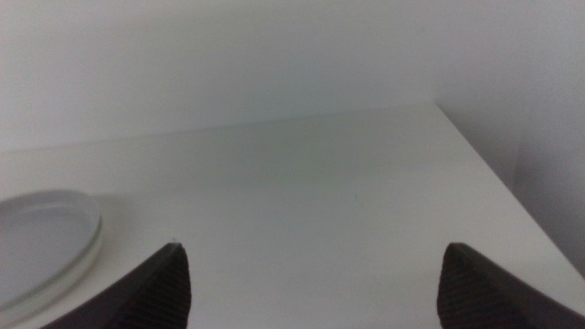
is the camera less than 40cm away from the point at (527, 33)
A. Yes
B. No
B

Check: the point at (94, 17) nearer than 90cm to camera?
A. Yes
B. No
A

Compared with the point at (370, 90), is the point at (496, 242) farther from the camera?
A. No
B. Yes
A

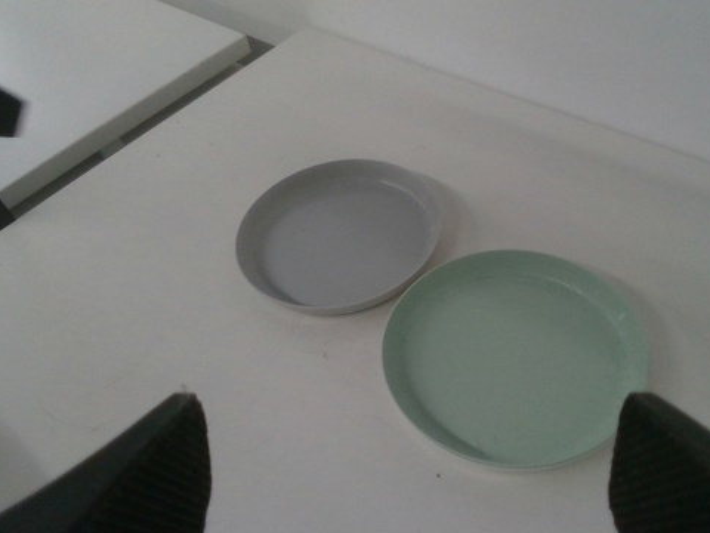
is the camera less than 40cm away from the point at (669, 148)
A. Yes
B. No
B

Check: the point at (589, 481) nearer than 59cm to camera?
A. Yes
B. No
A

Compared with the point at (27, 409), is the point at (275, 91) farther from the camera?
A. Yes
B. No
A

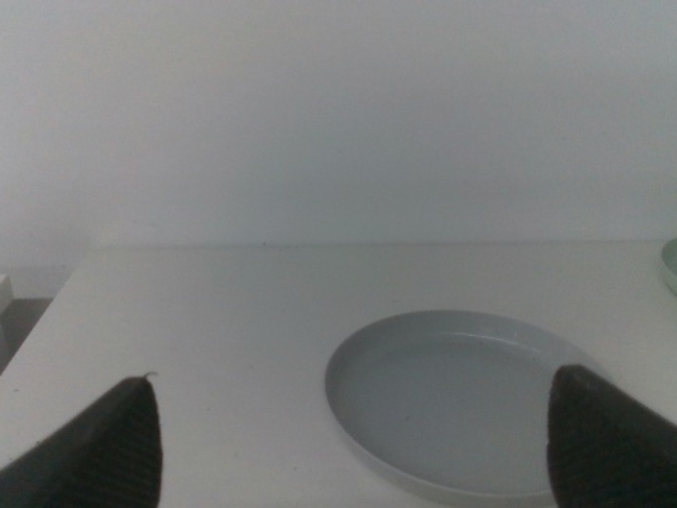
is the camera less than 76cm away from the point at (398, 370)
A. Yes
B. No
A

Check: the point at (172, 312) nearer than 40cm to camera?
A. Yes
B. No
B

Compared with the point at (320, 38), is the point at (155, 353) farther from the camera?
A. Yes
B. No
B

